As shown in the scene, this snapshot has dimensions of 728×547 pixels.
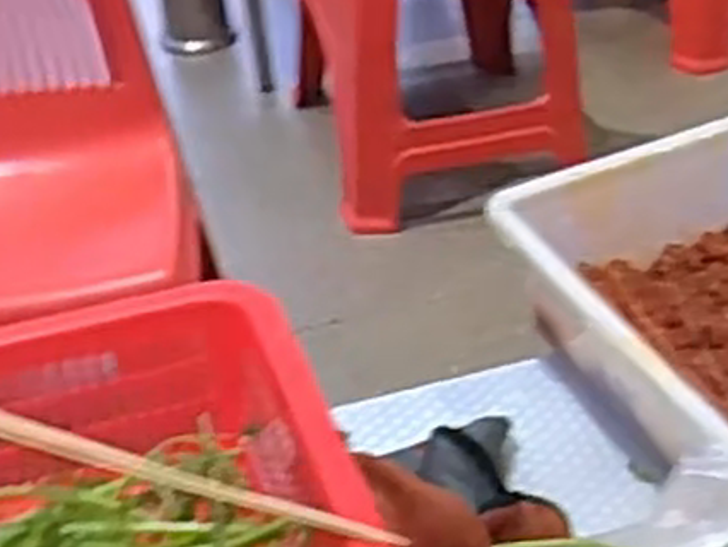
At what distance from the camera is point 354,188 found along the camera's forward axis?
2.11 m

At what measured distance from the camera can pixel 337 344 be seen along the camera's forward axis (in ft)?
5.68

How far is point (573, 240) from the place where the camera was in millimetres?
831

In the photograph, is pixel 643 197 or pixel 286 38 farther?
pixel 286 38

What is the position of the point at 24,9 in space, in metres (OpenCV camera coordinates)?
(-0.399, -0.312, 1.599)

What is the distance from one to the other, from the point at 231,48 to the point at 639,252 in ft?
6.69

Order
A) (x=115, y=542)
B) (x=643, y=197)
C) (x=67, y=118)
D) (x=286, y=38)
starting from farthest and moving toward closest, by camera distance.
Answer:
1. (x=286, y=38)
2. (x=67, y=118)
3. (x=643, y=197)
4. (x=115, y=542)

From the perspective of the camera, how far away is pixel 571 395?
0.80 metres

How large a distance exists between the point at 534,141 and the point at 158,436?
154.4 centimetres

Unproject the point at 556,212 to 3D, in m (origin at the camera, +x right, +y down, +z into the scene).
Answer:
(0.124, -0.039, 0.822)

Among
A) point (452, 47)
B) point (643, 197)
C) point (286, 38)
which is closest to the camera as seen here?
point (643, 197)

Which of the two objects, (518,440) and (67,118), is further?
(67,118)

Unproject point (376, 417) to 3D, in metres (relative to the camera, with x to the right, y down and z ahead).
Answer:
(0.008, 0.090, 0.800)

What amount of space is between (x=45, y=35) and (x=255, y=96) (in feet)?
3.47

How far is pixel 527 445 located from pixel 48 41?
1.04 meters

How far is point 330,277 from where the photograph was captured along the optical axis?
175.6cm

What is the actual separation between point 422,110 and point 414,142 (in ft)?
1.92

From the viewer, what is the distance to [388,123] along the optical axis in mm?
2082

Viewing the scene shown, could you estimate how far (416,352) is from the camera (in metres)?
1.66

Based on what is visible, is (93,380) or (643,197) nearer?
(93,380)

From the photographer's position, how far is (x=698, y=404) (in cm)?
63.5

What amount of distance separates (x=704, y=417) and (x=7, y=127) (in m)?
1.20

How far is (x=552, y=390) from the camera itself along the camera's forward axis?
81.1 centimetres
